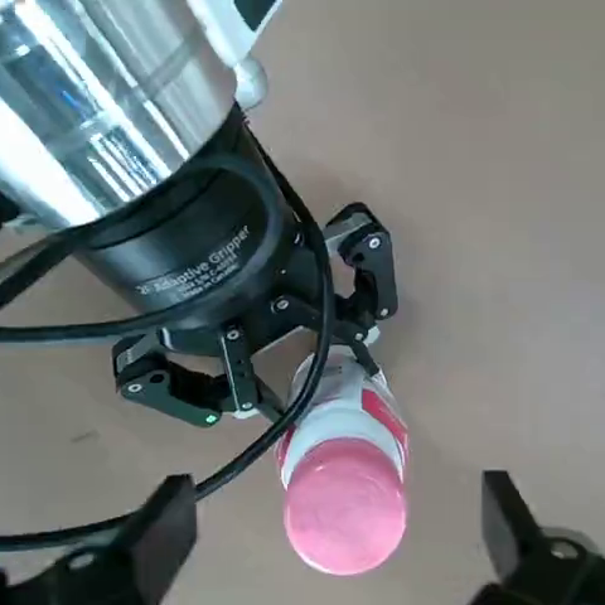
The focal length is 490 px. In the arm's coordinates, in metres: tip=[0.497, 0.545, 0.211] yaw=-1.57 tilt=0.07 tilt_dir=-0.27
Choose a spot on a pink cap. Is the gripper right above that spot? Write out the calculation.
Pink cap: at (345, 511)
Where the gripper would land: (343, 475)
Offset right in the picture ≈ 0.001 m
Offset up in the picture ≈ -0.011 m
Picture right, in the arm's axes = (cos(yaw), sin(yaw)) = (cos(-1.57), sin(-1.57)) = (0.001, -1.000)
Picture up, in the arm's axes = (-sin(yaw), cos(yaw)) = (1.000, 0.001)
Move = offset right · picture right + offset up · picture up = 0.001 · (0.001, -1.000) + (-0.011) · (1.000, 0.001) = (-0.011, -0.001) m
New position = tip + move = (0.497, 0.545) + (-0.011, -0.001) = (0.486, 0.544) m
Distance to move = √((-0.011)² + (-0.001)²) = 0.011 m
Lined up (within 0.02 m)? 0.011 < 0.02, so yes
